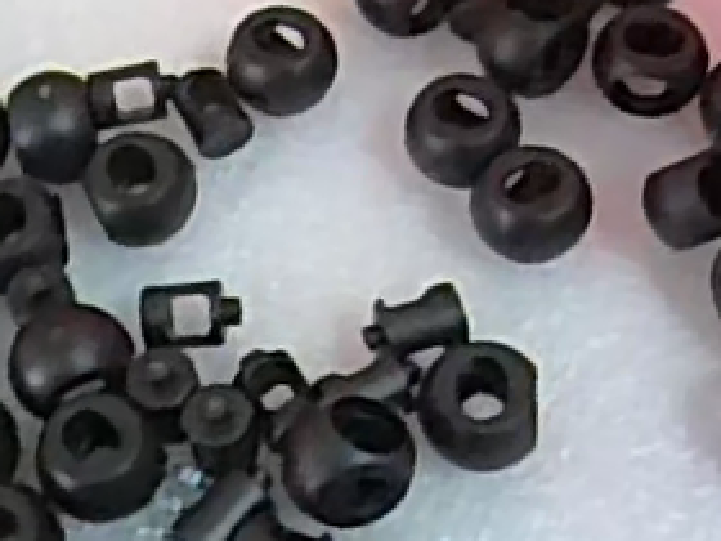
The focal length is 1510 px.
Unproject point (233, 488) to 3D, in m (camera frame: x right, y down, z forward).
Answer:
(-0.018, 0.030, 0.208)

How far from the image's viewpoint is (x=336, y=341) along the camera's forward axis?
9.02 inches

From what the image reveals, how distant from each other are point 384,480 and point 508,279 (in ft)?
0.139

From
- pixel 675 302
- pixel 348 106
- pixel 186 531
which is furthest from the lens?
pixel 348 106

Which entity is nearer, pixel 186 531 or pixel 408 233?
pixel 186 531

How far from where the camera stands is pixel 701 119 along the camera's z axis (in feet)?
0.794

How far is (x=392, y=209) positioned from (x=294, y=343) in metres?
0.029

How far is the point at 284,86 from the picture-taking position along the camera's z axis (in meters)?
0.244

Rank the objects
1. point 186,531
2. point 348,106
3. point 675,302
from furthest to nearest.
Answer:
1. point 348,106
2. point 675,302
3. point 186,531

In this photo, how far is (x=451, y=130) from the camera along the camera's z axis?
23.7cm

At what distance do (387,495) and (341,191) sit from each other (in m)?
0.057

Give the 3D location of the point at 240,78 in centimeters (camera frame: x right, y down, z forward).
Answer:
(-2.0, -3.1, 24.5)

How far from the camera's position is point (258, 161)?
24.8 cm

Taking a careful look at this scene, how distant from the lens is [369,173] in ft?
0.803

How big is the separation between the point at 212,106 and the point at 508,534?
0.083 metres

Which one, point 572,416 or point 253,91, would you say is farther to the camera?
point 253,91

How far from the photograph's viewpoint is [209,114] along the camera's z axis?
9.54 inches

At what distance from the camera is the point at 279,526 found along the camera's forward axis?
0.669 feet

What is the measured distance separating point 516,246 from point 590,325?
1.6 centimetres

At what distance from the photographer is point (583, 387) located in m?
0.223

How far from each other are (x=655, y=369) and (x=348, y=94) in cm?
7.0

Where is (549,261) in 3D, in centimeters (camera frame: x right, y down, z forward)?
(2.9, -0.1, 23.4)

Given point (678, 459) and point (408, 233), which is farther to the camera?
point (408, 233)
